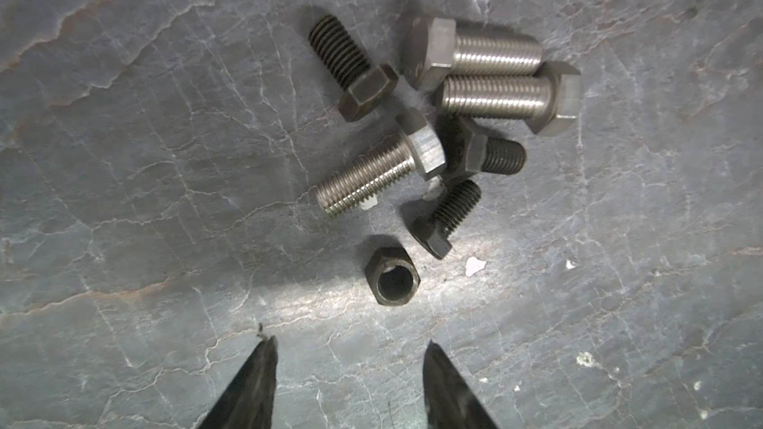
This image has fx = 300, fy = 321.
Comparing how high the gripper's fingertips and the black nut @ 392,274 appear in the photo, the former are lower.
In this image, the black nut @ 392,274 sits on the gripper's right.
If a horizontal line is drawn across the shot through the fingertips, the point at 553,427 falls below it.
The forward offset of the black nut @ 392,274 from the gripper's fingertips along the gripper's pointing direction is 3.6 cm.
